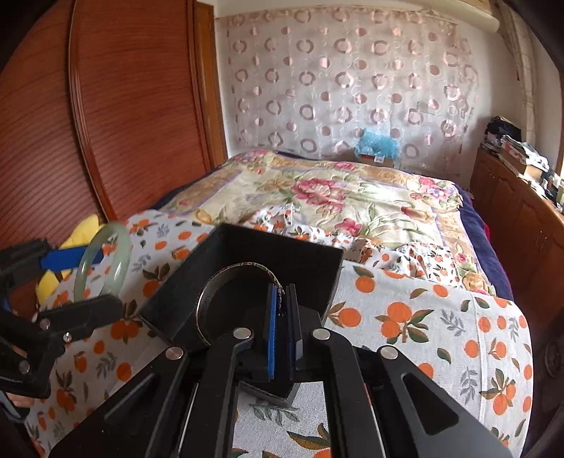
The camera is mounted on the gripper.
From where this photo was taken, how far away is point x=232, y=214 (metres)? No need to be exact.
Looks like 0.85 m.
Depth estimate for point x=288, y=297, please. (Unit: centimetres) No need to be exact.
Roughly 11 cm.
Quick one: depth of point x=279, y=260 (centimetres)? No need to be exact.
It's about 20 cm away.
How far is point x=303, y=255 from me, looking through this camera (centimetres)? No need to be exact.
About 19 cm from the camera.
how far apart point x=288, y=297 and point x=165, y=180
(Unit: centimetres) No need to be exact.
108 cm
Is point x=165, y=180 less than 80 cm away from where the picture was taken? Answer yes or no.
no
